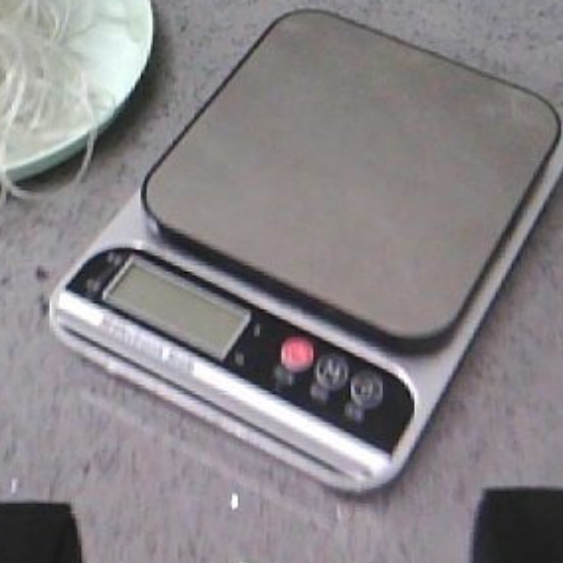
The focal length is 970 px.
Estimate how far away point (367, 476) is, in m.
0.34
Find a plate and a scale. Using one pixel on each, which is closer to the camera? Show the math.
Plate: pixel (112, 46), depth ≈ 46.7 cm
Scale: pixel (296, 278), depth ≈ 36.4 cm
Depths: 36.4 < 46.7
Closer: scale
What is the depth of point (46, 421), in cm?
36.8
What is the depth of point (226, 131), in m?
0.40
